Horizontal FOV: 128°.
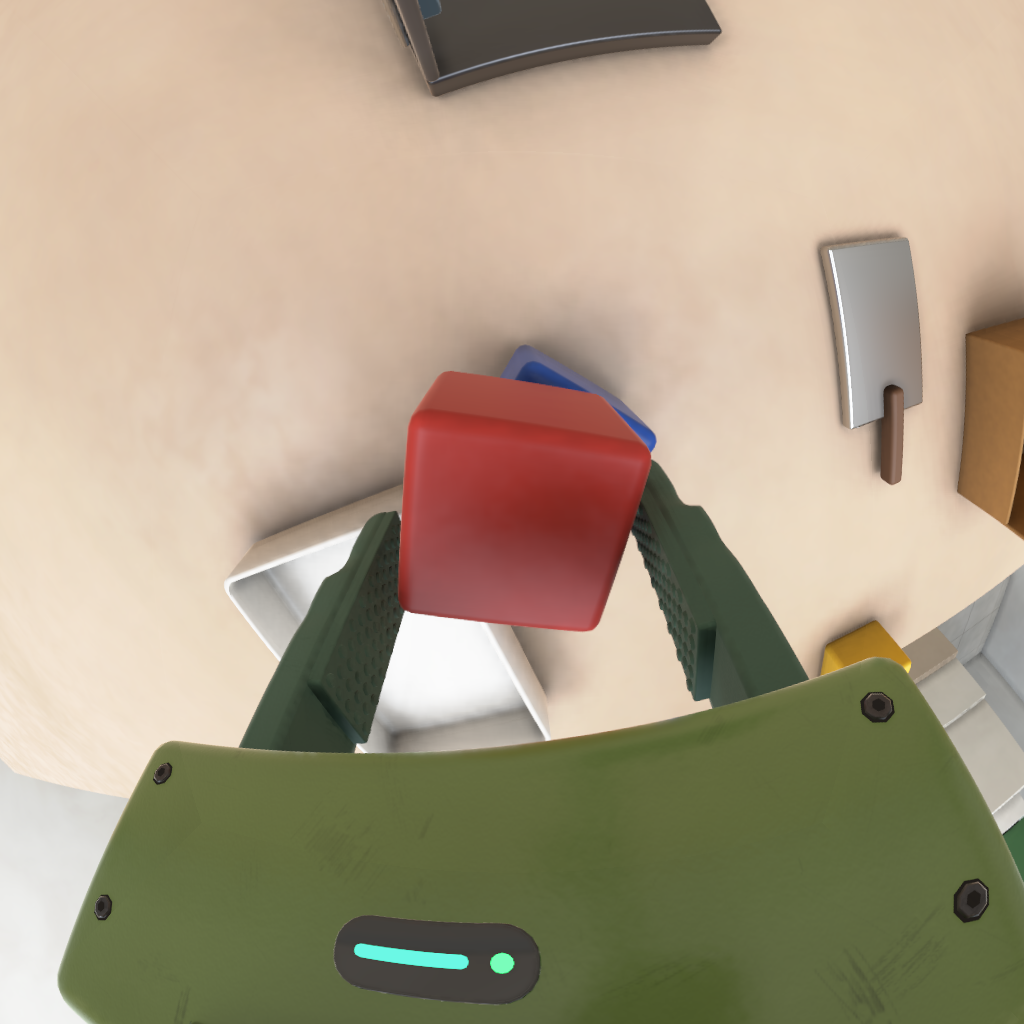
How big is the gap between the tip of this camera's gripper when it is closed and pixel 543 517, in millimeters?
53

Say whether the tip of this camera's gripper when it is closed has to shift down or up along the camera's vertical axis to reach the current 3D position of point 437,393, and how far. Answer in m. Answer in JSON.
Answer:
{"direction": "up", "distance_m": 0.025}

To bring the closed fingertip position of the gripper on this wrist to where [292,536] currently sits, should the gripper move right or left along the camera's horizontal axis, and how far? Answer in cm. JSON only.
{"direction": "left", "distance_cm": 9.9}

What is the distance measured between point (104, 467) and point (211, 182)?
162 millimetres

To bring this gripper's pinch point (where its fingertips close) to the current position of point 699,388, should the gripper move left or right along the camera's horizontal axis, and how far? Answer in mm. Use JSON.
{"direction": "right", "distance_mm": 79}

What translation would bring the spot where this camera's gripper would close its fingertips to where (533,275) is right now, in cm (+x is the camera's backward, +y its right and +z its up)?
(-1.3, 0.7, 8.9)

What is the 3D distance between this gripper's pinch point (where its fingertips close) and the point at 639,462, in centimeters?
6.3

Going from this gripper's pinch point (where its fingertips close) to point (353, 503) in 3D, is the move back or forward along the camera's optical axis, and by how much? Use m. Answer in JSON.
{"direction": "forward", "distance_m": 0.049}

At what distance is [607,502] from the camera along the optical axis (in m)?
0.092

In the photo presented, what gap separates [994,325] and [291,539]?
421 millimetres

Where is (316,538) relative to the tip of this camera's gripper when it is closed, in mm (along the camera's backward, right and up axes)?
(-29, -80, -12)

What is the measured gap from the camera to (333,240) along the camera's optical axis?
5.83 inches

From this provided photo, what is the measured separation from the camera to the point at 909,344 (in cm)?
15.9

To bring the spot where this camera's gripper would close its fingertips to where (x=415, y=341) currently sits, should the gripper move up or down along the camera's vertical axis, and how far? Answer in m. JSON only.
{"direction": "up", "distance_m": 0.066}

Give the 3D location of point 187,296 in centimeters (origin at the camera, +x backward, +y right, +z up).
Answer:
(-15.1, -14.3, 9.5)

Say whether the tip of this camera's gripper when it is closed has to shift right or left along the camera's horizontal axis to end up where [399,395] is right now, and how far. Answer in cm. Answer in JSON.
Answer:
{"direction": "left", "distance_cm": 4.6}

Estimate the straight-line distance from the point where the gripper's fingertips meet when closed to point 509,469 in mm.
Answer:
58

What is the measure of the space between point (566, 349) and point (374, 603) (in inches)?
4.75

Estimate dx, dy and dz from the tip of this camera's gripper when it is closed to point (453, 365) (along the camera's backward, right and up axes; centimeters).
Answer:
(-2.8, -2.4, 5.7)

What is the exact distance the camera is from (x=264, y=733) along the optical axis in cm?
6.8
